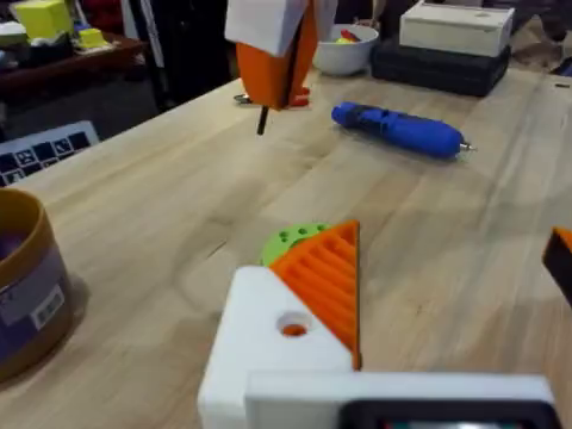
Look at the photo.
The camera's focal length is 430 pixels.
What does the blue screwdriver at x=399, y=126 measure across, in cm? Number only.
4.7
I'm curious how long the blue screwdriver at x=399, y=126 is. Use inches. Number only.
8.5
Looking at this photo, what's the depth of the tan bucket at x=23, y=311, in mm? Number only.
304
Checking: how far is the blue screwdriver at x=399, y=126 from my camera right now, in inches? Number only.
23.6
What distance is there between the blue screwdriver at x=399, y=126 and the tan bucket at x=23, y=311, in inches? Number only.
18.2
